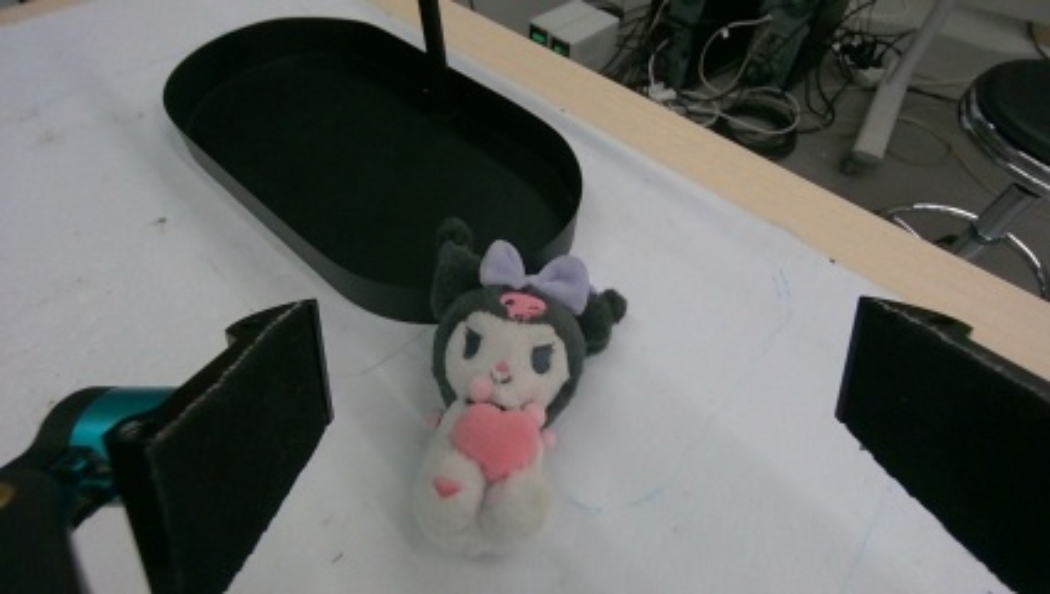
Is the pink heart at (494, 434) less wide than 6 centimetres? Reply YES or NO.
YES
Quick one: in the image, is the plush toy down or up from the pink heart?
up
